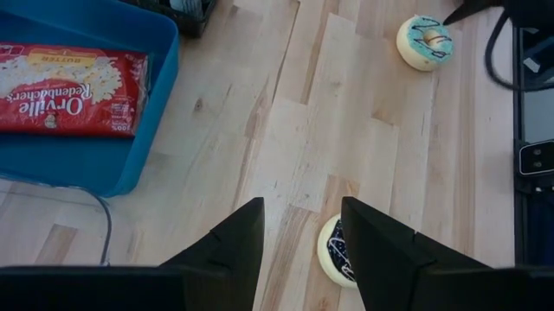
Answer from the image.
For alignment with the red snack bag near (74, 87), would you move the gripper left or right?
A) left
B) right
A
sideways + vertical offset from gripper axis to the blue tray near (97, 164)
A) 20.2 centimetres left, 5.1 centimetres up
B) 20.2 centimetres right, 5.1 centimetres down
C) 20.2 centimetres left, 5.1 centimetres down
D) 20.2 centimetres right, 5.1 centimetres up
C
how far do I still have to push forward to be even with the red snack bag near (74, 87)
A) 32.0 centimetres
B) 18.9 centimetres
B
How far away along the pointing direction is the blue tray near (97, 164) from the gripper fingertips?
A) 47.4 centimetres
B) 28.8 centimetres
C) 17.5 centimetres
C
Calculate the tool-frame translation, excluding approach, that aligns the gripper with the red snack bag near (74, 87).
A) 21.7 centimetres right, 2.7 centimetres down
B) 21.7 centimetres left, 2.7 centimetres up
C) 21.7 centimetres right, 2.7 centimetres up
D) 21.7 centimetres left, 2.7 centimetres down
B
